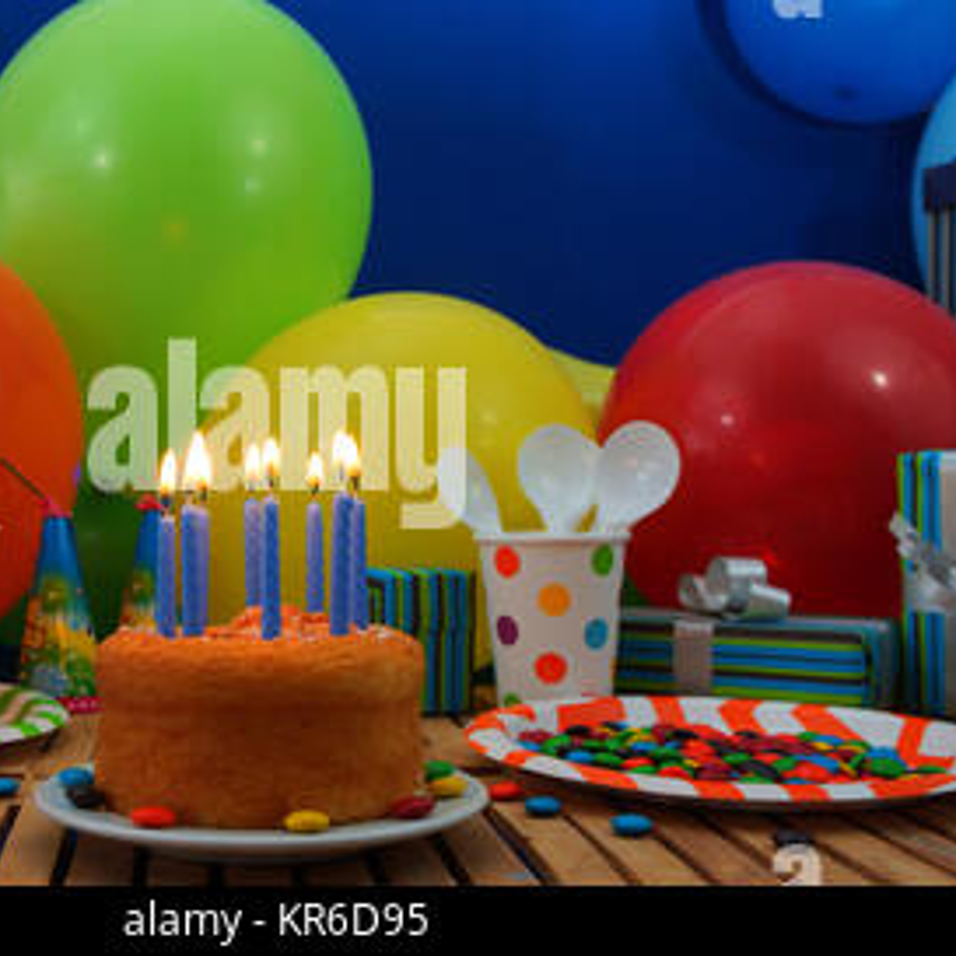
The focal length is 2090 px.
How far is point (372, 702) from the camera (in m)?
0.829
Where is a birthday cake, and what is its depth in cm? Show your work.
Location: (260, 723)
Edges: (99, 726), (418, 719)
Span in the image = √((418 - 99)² + (726 - 719)²) = 319 px
Actual span ≈ 12.5 cm
Distance from the camera = focal length × actual span / span in the image = 2090 × 12.5 / 319 = 81.9 cm
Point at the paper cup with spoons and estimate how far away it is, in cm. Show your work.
Location: (565, 555)
Edges: (523, 698), (593, 442)
Span in the image = √((593 - 523)² + (698 - 442)²) = 265 px
Actual span ≈ 13.6 cm
Distance from the camera = focal length × actual span / span in the image = 2090 × 13.6 / 265 = 107.3 cm
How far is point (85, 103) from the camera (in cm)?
129.9
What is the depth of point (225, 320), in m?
1.317
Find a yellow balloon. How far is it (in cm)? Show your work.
Location: (400, 358)
Edges: (211, 551), (534, 337)
Span in the image = √((534 - 211)² + (551 - 337)²) = 387 px
Actual span ≈ 22.2 cm
Distance from the camera = focal length × actual span / span in the image = 2090 × 22.2 / 387 = 119.9 cm
